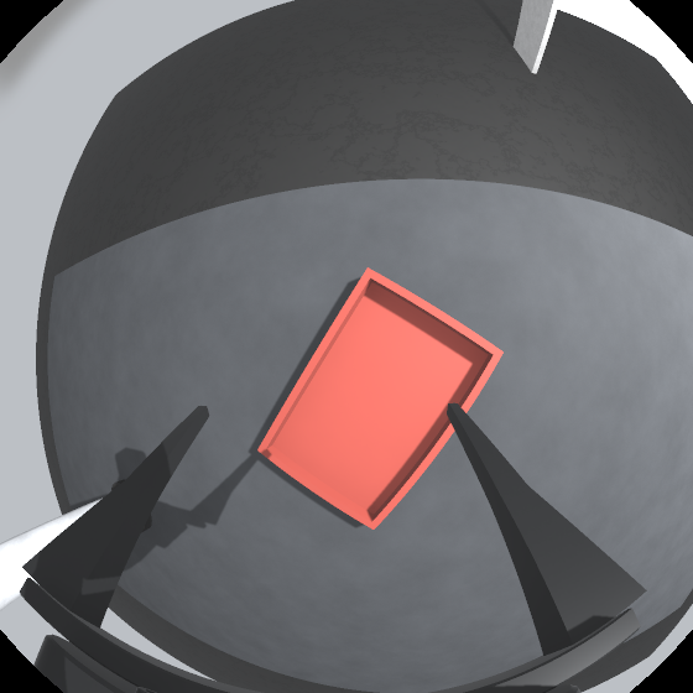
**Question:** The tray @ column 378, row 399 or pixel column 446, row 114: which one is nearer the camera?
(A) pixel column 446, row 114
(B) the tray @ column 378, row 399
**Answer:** B

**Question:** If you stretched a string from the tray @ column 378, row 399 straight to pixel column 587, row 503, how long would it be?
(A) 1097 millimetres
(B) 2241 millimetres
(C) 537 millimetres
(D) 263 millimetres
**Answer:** D

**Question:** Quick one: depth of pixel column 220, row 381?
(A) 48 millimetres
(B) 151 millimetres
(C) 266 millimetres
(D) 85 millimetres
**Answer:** C

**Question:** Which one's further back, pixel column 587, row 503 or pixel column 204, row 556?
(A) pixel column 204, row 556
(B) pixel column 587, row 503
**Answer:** A

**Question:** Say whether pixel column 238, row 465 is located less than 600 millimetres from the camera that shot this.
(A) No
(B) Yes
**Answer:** B

